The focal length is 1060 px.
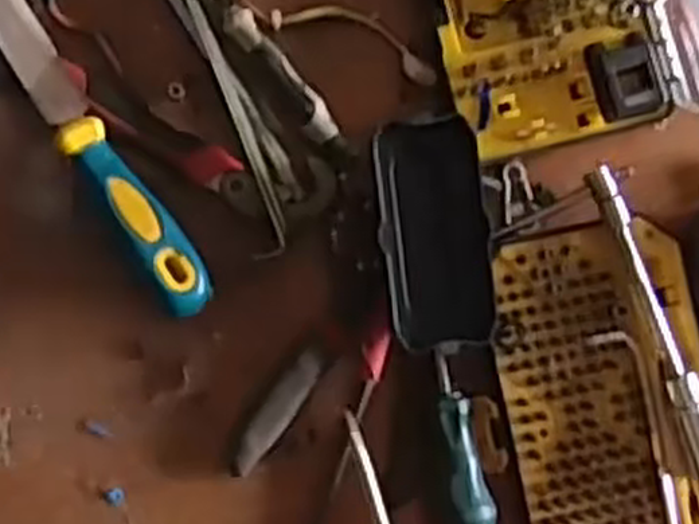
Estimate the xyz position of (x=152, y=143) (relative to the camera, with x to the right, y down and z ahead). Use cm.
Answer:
(-10.0, -6.0, 52.9)

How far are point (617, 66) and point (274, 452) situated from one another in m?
0.26

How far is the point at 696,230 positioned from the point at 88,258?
308 millimetres

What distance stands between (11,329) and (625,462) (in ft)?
1.03

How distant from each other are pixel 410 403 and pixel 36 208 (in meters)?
0.21

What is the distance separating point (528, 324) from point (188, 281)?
0.556 ft

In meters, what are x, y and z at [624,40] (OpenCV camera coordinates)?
(0.138, -0.112, 0.541)

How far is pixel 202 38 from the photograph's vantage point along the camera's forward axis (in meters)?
0.54

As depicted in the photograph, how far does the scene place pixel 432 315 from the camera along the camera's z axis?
0.51 meters

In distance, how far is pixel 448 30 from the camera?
0.53 m

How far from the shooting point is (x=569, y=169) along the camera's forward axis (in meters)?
0.55

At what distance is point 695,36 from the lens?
22.46 inches

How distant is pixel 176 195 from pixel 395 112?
0.396ft

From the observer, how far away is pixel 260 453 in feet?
1.72

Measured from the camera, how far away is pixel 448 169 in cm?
51.8

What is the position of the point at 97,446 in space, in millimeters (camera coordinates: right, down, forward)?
(-126, 92, 523)

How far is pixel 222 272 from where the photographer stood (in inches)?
20.97

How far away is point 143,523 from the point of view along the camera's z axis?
1.706 ft
